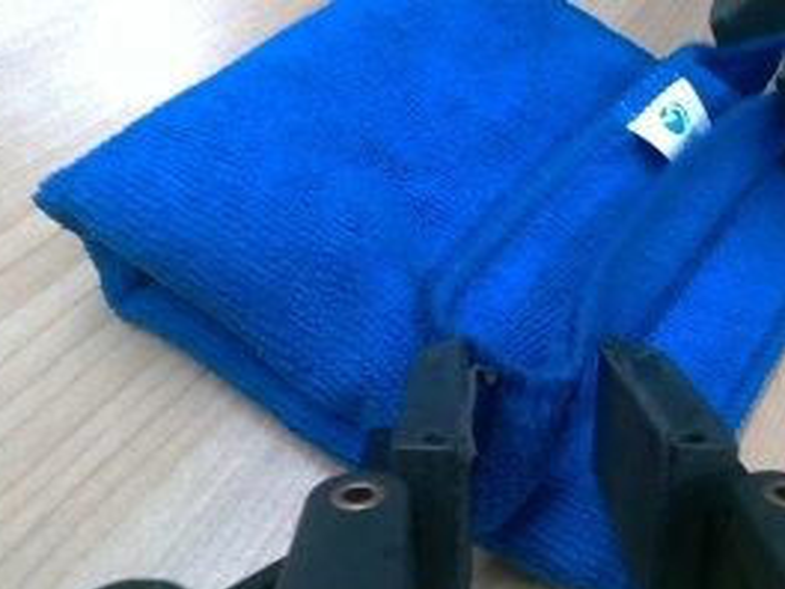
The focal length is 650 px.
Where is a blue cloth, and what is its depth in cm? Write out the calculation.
Pixel: (393, 191)
Endpoints: (238, 63), (765, 370)
Apparent size = √((765 - 238)² + (370 - 63)²) = 610 px
Physical size ≈ 13.6 cm
Distance = focal length · physical size / apparent size = 650 · 13.6 / 610 = 14.5 cm
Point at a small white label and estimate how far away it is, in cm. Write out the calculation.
Pixel: (673, 120)
Endpoints: (654, 100), (690, 136)
Apparent size = √((690 - 654)² + (136 - 100)²) = 51 px
Physical size ≈ 1.2 cm
Distance = focal length · physical size / apparent size = 650 · 1.2 / 51 = 15.3 cm
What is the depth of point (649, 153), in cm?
14.8
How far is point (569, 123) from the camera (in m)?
0.16
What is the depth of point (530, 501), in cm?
10.1
